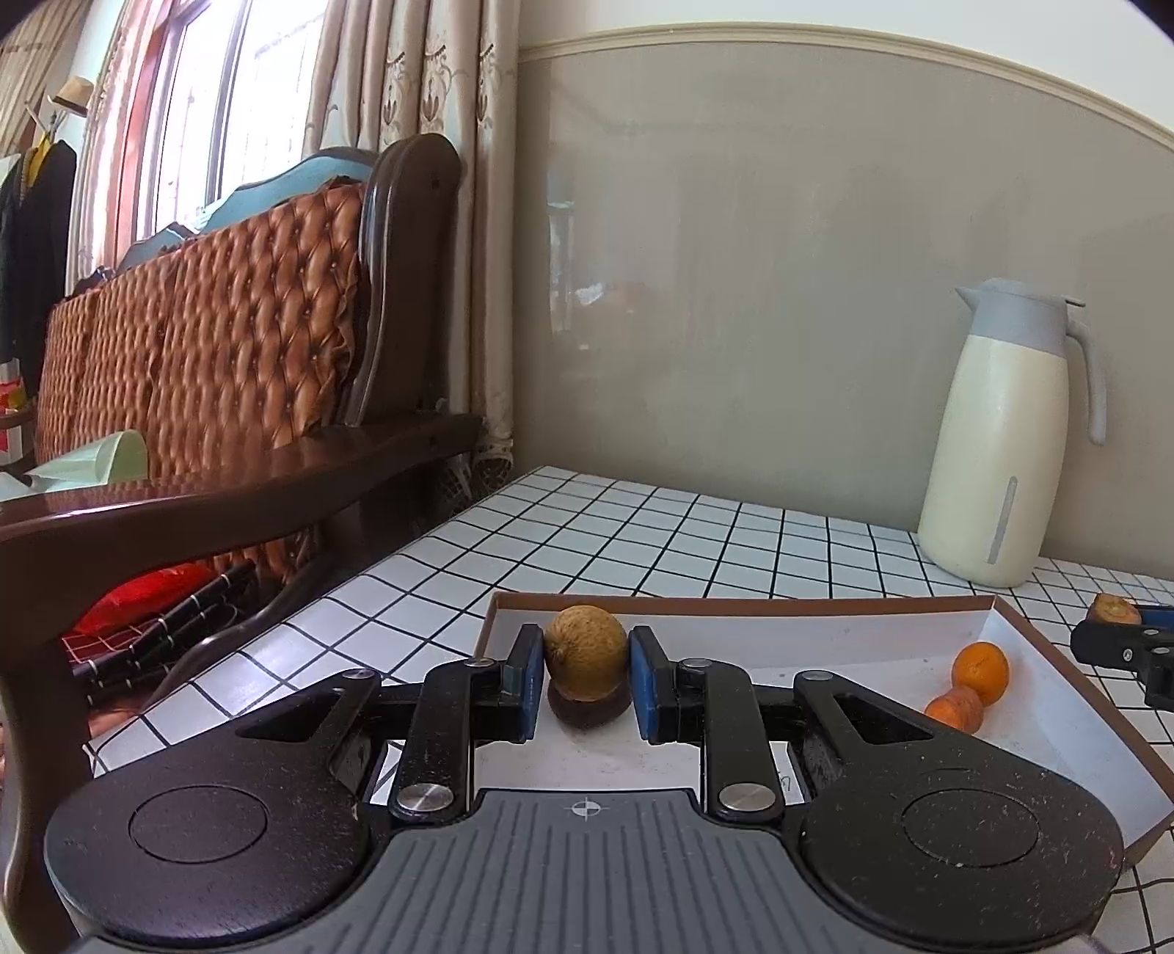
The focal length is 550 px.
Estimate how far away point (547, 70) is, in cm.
53.0
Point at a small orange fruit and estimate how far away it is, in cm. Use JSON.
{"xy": [980, 667], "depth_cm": 24.5}
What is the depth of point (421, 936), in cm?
3.8
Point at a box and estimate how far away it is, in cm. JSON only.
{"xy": [899, 647], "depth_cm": 29.7}
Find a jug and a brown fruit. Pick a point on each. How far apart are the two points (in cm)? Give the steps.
Jug: at (1004, 425), depth: about 36.0 cm
Brown fruit: at (585, 643), depth: about 13.6 cm
Offset in the image plane: about 36.5 cm
Depth offset = 36.0 - 13.6 = 22.4 cm
Total distance = sqrt(offset in the image plane^2 + depth offset^2) = sqrt(36.5^2 + 22.4^2) = 42.8 cm
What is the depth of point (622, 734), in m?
0.250
